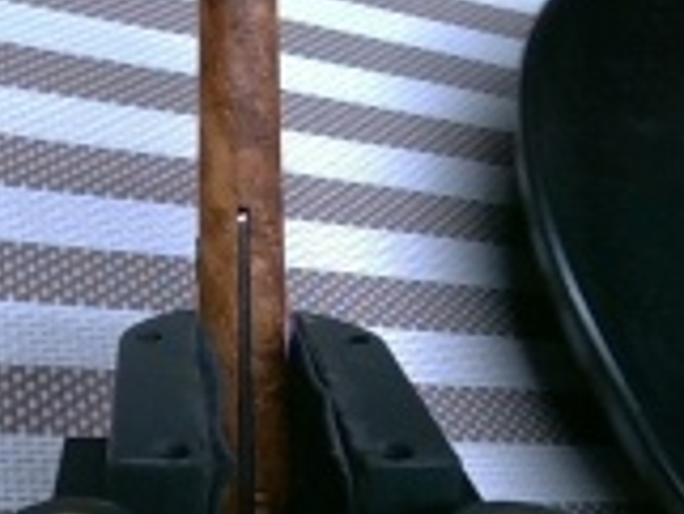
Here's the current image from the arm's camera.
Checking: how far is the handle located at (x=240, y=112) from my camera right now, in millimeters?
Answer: It's about 104mm away.
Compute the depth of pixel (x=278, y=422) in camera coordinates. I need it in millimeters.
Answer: Its depth is about 98mm.
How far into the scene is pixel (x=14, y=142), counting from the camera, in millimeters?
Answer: 154mm from the camera.
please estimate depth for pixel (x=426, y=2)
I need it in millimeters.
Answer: 244mm or so.
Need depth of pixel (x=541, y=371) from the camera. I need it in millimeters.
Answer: I'd estimate 186mm.
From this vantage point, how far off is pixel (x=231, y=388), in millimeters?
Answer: Approximately 96mm.
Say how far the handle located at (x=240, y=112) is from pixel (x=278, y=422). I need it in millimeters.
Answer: approx 34mm
